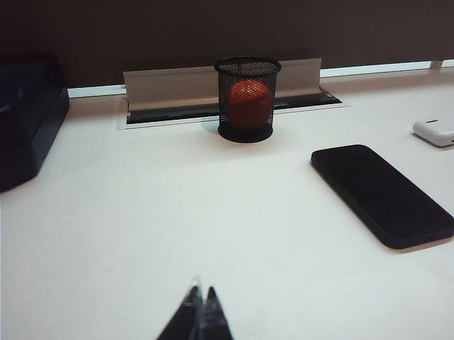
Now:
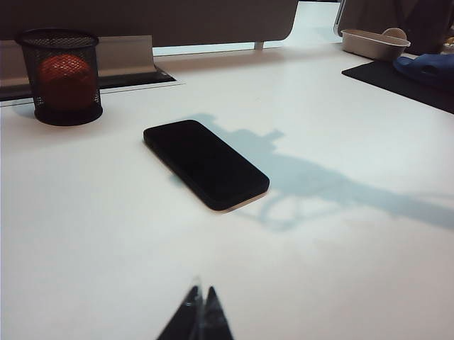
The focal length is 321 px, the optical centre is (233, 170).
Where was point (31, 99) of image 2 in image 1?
[217, 117]
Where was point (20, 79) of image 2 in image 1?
[206, 99]
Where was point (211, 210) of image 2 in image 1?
[384, 246]
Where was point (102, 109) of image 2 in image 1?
[272, 129]
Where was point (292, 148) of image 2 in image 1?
out of view
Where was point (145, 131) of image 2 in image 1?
[313, 153]
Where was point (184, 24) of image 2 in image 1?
[354, 45]
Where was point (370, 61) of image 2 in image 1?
out of view
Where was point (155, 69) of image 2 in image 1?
[320, 91]
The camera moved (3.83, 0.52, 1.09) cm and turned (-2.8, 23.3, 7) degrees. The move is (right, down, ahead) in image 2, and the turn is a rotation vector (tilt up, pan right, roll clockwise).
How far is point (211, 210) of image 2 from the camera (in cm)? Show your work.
Same point in image 1: (384, 246)
Lens distortion: small
With the camera's turn undone = (384, 246) rotated by (2.8, -23.3, -7) degrees = (249, 213)
Disparity in x = 249 - 211 = 38 px
Pixels from centre = 249 - 233 = 16 px
Depth = (focal length · move right - pixels from centre · move ahead) / disparity = (321 · 3.83 - 16 · 1.09) / 38 = (1229.43 - 17.44) / 38 = 1211.99 / 38 = 31.9 cm
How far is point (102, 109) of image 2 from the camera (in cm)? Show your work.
Same point in image 1: (272, 129)
Lens distortion: small
With the camera's turn undone = (272, 129) rotated by (2.8, -23.3, -7) degrees = (132, 115)
Disparity in x = 132 - 102 = 30 px
Pixels from centre = 132 - 233 = -101 px
Depth = (focal length · move right - pixels from centre · move ahead) / disparity = (321 · 3.83 - (-101) · 1.09) / 30 = (1229.43 - (-110.09)) / 30 = 1339.52 / 30 = 44.7 cm
